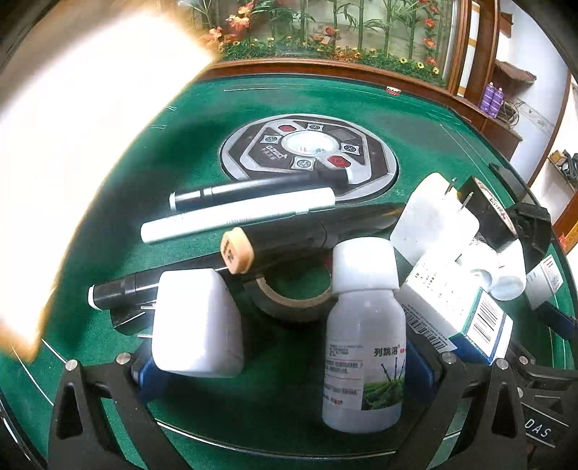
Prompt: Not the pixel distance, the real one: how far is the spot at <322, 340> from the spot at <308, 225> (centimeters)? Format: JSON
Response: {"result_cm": 5.9}

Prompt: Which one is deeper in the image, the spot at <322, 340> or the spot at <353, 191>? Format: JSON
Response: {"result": "spot at <353, 191>"}

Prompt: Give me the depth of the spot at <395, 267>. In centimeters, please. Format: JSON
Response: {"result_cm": 8.8}

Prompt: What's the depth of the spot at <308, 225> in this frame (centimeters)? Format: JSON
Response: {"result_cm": 11.1}

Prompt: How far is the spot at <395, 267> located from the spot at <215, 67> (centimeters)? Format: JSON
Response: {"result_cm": 130.2}

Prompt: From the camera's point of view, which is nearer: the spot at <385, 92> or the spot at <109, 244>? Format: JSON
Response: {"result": "spot at <109, 244>"}

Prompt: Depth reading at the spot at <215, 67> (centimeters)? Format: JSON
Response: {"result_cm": 86.4}

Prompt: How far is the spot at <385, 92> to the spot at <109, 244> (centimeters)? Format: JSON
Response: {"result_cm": 60.4}

